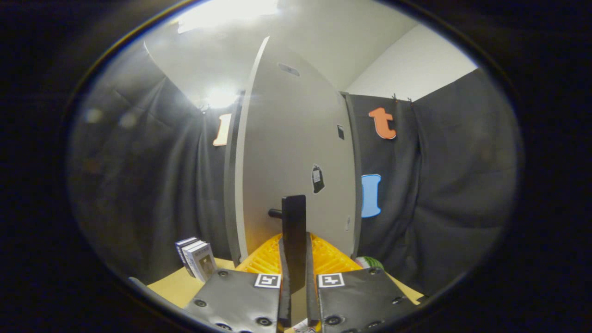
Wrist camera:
Input: How far is pixel (388,147) to pixel (219,129)?
1) 290 mm 2) 482 mm 3) 175 mm
Output: 2
Input: How far is pixel (185,210) to pixel (366,159)?
1) 250 mm 2) 128 mm 3) 488 mm
Output: 3
Input: How far is pixel (382,193) to pixel (376,198)?
1) 48 mm 2) 22 mm 3) 10 mm
Output: 2
Input: how much further is pixel (219,129) than pixel (376,198) from the cam
1) 16 mm 2) 70 mm 3) 33 mm 4) 7 mm
Output: 2
